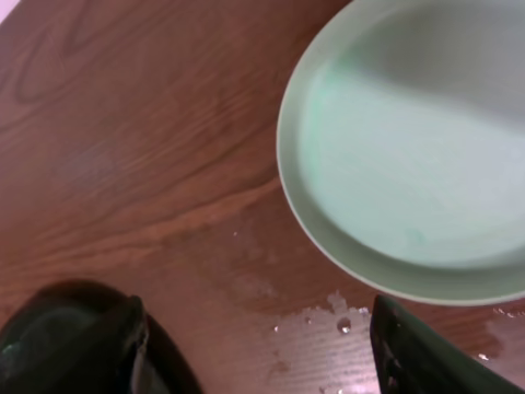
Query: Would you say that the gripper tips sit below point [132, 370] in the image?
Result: No.
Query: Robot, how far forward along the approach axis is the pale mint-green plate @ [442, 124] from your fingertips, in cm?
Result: Estimated 13.8 cm.
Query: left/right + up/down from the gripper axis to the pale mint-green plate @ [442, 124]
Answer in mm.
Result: It's 112 mm to the right and 22 mm up in the gripper's frame.
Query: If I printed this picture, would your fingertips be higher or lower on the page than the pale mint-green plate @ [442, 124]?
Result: In the picture, the fingertips appear lower than the pale mint-green plate @ [442, 124].
